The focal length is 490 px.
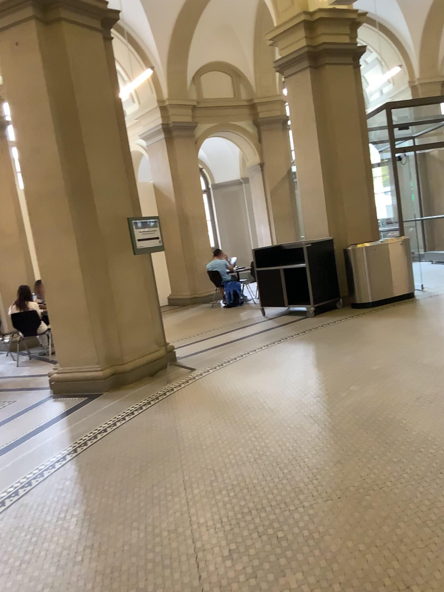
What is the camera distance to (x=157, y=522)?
2639mm

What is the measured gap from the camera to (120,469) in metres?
3.35

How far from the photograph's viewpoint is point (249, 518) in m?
2.55

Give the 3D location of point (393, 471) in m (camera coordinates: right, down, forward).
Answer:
(0.95, 0.99, 2.76)

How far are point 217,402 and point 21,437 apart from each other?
1710 millimetres

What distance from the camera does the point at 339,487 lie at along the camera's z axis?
2.69 metres

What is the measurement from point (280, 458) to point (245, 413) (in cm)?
90

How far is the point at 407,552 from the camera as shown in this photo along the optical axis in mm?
2115

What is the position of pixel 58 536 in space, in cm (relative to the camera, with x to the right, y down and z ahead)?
(-89, 131, 267)

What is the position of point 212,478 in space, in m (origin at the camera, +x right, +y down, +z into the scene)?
(-0.06, 1.13, 3.02)

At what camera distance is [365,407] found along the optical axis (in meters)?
3.75

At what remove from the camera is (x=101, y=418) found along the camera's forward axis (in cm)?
439

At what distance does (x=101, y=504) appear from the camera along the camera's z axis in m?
2.93

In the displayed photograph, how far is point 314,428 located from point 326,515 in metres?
1.10

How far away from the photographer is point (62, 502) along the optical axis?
3.04 meters
